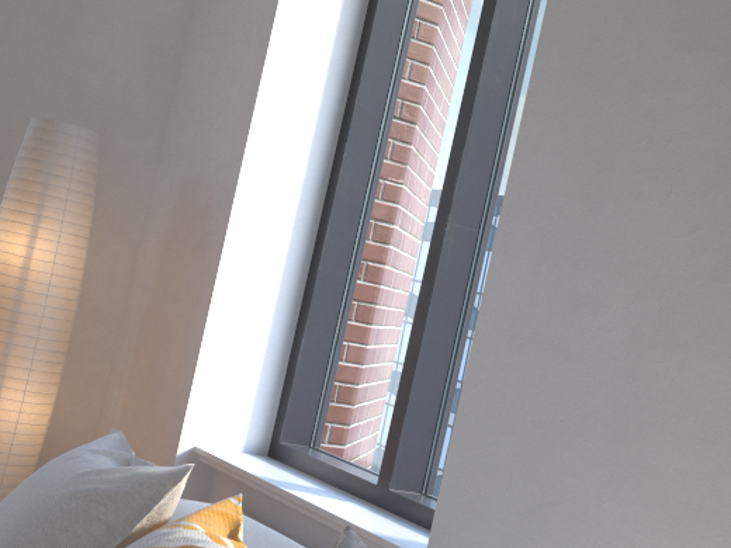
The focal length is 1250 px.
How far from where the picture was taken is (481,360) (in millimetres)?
2913

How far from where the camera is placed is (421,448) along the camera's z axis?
12.1 ft

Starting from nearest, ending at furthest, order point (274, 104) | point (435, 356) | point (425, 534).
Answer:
point (425, 534) < point (435, 356) < point (274, 104)

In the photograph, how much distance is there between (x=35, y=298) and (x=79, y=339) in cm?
52

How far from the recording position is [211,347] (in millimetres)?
4032

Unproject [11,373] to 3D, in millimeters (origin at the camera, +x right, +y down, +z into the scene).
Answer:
(-1168, 328, 4052)

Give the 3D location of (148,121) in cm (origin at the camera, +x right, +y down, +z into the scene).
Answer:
(-81, -57, 458)

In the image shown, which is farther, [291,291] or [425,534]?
[291,291]

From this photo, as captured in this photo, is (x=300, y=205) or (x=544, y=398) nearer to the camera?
(x=544, y=398)

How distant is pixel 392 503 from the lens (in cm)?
361

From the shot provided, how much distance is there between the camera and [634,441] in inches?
98.7

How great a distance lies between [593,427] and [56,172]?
7.28 feet

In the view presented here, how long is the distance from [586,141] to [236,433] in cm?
182

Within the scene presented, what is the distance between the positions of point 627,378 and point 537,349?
0.27 meters

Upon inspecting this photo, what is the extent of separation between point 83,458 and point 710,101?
1.40m

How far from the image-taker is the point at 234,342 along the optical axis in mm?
4076

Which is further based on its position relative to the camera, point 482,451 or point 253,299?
point 253,299

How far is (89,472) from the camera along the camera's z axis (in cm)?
200

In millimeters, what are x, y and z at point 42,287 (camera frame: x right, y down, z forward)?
(-1072, 45, 4080)

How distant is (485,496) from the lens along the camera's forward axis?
281 centimetres

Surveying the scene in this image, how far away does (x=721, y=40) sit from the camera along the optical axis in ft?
8.29

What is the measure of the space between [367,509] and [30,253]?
142cm

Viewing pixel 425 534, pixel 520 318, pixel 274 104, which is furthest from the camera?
pixel 274 104
